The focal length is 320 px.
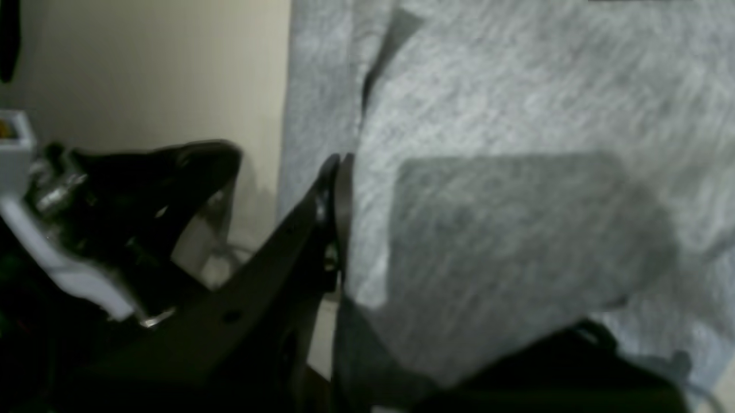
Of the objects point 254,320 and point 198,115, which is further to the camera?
point 198,115

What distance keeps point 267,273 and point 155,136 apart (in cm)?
28.4

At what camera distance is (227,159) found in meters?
0.221

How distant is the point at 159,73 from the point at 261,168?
13.8 cm

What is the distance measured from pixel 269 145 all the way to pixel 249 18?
84 mm

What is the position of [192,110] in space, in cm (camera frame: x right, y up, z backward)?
(-14.0, 7.7, -25.0)

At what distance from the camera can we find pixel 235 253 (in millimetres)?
254

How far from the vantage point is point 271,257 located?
73mm

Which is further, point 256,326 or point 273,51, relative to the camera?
point 273,51

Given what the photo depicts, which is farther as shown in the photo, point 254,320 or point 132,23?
point 132,23

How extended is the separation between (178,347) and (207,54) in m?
0.244

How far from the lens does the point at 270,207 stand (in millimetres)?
225

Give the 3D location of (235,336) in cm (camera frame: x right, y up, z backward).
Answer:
(-2.2, -2.1, -5.2)

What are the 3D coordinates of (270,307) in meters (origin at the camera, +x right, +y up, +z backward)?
(-0.018, -0.019, -0.059)

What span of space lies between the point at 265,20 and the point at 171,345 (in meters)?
0.210

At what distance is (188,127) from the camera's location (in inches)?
10.09

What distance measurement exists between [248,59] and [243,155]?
6.5cm

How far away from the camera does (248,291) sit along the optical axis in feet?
0.207

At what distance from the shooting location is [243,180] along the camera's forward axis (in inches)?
9.24

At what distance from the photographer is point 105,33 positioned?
11.68 inches

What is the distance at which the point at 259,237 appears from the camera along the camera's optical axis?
237mm
